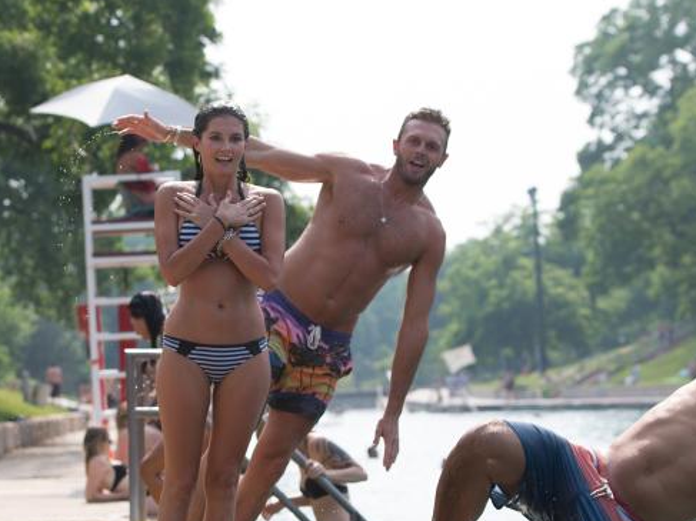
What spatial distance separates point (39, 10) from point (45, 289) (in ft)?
63.6

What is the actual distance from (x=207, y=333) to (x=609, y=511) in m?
1.94

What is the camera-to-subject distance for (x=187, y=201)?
7.53 metres

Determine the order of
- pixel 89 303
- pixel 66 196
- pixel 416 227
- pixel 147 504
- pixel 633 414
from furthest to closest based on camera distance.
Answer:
pixel 633 414
pixel 89 303
pixel 147 504
pixel 66 196
pixel 416 227

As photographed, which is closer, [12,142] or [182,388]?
[182,388]

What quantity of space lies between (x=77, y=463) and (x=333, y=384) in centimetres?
1709

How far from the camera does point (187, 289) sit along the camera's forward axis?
767 cm

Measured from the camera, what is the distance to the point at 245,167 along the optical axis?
7889 millimetres

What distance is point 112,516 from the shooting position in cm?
1471

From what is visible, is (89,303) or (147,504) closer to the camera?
(147,504)

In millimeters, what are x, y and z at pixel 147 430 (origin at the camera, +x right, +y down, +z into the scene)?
(-1526, 1297, 14294)

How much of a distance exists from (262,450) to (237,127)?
171 centimetres

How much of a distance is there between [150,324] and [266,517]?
152 cm

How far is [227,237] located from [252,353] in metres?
0.55

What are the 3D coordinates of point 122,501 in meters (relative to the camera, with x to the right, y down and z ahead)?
(-1.95, 2.08, 16.15)

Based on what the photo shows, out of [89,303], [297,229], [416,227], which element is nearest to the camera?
[416,227]

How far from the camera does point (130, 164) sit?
19869 millimetres

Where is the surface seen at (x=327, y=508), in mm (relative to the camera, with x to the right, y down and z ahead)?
(-124, 1545, 11656)

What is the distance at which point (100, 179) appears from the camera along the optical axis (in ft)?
64.4

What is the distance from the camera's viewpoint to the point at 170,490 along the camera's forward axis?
7.86m

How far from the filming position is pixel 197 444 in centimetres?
779

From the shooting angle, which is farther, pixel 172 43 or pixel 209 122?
pixel 172 43

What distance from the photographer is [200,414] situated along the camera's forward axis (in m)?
7.73
